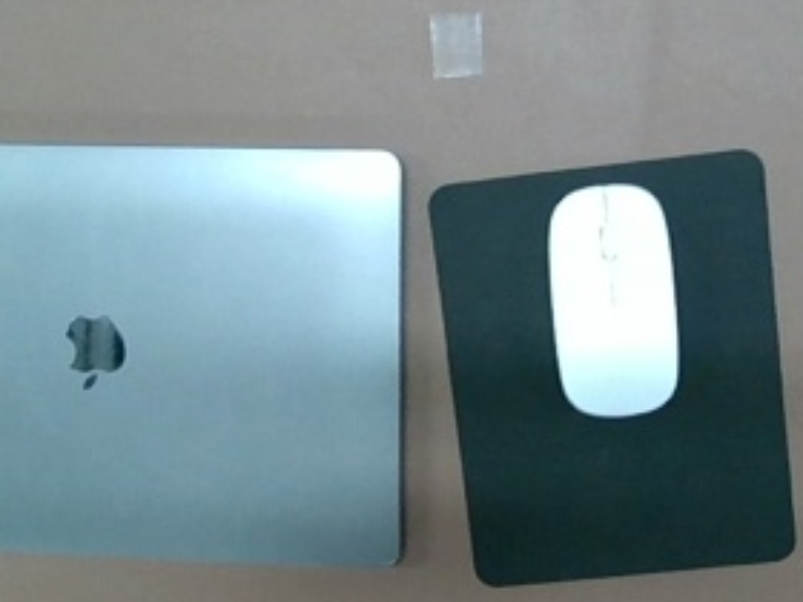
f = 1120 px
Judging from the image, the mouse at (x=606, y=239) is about 0.11 meters long.
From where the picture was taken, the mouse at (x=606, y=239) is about 0.54 meters away.
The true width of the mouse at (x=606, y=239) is 0.06 meters.
